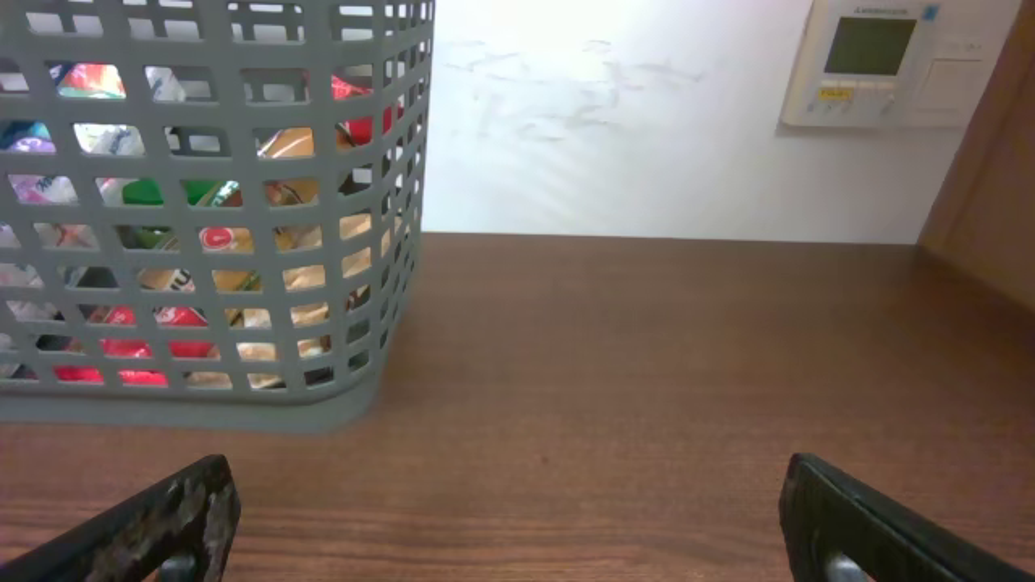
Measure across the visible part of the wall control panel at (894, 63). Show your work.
True size: about 21.1 cm
Edge pixels: (796, 63), (993, 63)
Size in the image = 993 - 796 = 197 px
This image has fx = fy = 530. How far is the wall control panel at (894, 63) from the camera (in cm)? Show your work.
Depth = focal length * true size / size in the image = 530 * 21.1 / 197 = 56.8 cm
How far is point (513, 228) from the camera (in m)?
0.626
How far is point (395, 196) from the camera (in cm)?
31.2
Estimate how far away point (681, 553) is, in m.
0.271
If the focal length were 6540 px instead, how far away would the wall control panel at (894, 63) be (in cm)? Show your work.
Depth = focal length * true size / size in the image = 6540 * 21.1 / 197 = 700.5 cm
